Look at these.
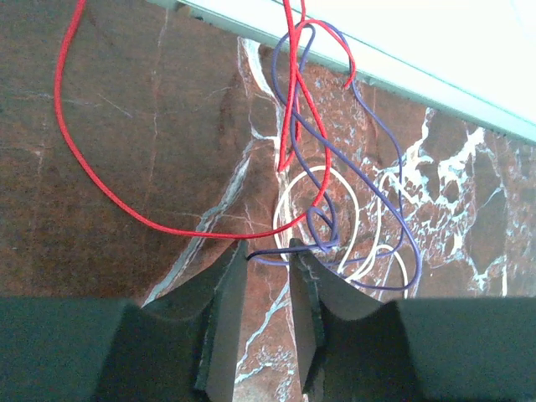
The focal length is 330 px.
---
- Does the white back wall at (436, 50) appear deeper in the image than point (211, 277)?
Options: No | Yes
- Yes
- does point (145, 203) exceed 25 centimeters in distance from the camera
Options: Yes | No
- No
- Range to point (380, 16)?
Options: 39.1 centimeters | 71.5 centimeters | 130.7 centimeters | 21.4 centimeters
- 21.4 centimeters
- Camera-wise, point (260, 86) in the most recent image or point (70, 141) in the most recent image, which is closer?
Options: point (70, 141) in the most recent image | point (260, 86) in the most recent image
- point (70, 141) in the most recent image
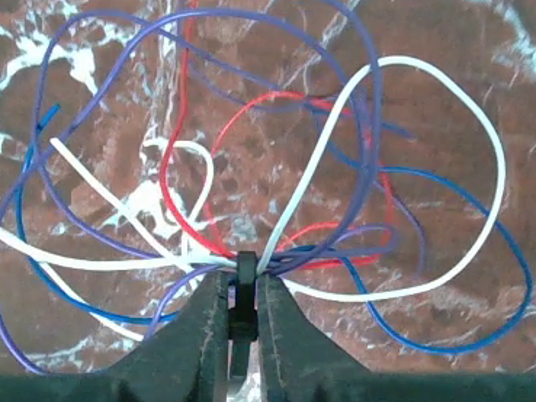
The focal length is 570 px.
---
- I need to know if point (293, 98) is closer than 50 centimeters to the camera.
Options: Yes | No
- Yes
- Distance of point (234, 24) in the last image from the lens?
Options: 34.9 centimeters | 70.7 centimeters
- 34.9 centimeters
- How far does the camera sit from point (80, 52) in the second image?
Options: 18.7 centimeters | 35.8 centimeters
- 35.8 centimeters
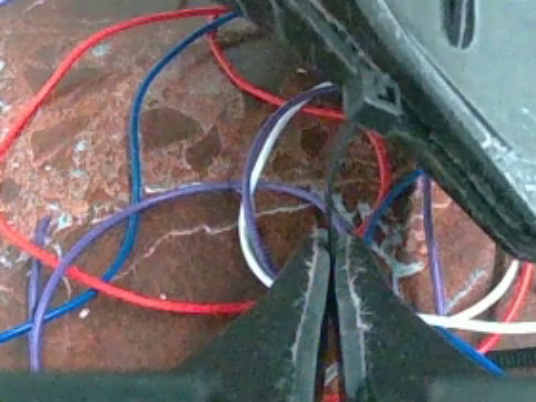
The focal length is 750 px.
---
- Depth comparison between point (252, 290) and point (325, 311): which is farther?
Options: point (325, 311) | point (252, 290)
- point (252, 290)
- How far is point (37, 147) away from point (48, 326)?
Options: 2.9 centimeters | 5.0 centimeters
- 5.0 centimeters
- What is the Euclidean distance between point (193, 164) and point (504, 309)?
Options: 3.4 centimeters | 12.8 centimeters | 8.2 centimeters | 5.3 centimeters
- 8.2 centimeters
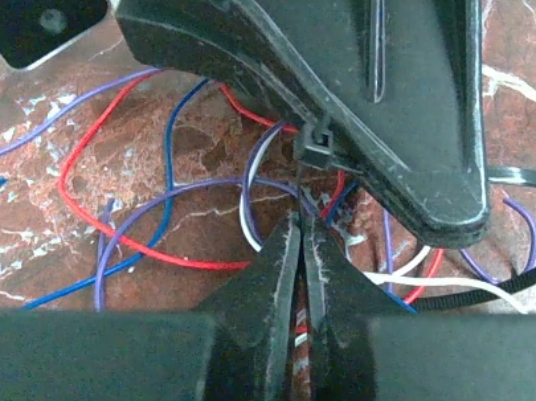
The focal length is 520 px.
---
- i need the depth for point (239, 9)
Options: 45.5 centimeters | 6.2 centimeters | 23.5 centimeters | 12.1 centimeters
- 12.1 centimeters
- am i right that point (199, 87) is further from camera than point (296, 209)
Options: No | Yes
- Yes
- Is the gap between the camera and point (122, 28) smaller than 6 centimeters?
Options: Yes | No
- No
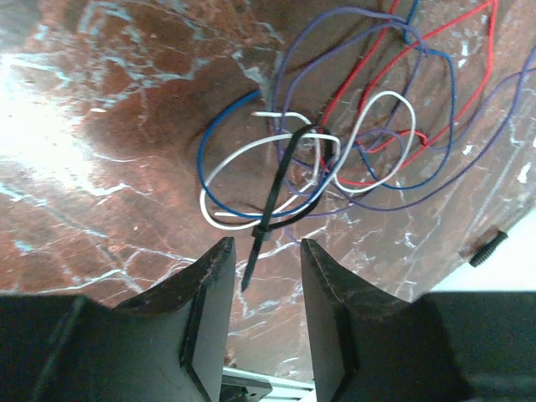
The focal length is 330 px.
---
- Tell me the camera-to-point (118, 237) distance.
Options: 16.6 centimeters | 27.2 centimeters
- 16.6 centimeters
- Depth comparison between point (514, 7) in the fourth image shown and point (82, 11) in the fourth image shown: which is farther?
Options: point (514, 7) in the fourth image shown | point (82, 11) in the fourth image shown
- point (514, 7) in the fourth image shown
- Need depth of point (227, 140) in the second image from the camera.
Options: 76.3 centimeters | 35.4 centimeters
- 35.4 centimeters
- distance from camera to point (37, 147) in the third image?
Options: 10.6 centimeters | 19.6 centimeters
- 19.6 centimeters
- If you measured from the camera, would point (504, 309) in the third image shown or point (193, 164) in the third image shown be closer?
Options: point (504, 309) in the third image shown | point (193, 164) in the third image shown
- point (504, 309) in the third image shown
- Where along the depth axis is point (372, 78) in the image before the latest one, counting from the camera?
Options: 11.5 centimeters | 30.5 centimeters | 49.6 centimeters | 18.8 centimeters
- 11.5 centimeters
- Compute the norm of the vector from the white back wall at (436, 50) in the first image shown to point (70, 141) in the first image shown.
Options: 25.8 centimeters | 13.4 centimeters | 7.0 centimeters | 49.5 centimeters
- 25.8 centimeters
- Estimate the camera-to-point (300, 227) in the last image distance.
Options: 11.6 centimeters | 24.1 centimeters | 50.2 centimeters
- 24.1 centimeters
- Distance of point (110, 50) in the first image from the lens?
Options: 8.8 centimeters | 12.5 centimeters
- 12.5 centimeters
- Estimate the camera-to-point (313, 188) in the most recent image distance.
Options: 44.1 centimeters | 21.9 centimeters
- 21.9 centimeters
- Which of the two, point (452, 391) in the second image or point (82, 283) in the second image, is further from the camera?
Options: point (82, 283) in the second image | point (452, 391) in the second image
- point (82, 283) in the second image
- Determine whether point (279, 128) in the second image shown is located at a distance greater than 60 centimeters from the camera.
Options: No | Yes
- No
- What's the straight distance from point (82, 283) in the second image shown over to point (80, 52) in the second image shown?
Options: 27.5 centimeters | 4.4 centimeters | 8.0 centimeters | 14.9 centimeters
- 14.9 centimeters
